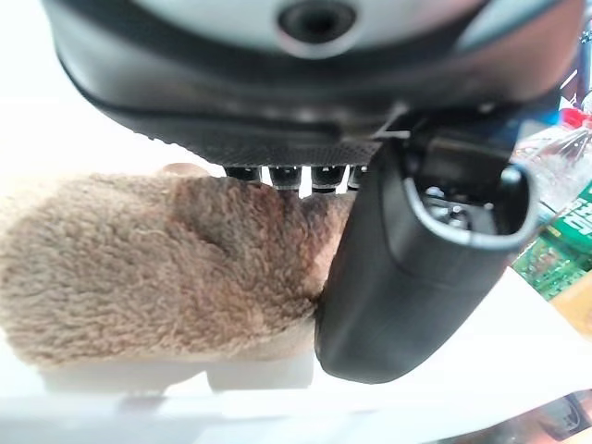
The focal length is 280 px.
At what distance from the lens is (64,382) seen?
9.6 cm

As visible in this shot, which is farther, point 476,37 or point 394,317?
point 394,317

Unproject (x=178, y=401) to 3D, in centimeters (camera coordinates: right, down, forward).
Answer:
(-4.8, 6.1, 10.1)

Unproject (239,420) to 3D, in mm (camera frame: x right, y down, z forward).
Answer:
(-27, 71, 107)

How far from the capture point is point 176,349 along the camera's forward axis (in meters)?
0.096

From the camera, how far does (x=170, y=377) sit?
0.338 feet

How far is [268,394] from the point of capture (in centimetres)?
11.0

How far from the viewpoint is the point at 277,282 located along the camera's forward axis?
0.096m

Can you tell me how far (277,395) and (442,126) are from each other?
0.356 feet

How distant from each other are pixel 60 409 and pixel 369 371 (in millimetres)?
106

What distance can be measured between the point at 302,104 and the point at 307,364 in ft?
0.321

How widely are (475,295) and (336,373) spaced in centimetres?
5.7

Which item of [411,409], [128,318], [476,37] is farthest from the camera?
[411,409]

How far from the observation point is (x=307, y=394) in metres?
0.113

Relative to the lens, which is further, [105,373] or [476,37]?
[105,373]

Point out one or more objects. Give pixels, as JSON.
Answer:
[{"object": "tan fleecy cloth", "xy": [139, 267]}]

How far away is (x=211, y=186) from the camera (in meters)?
0.084

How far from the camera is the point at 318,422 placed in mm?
114
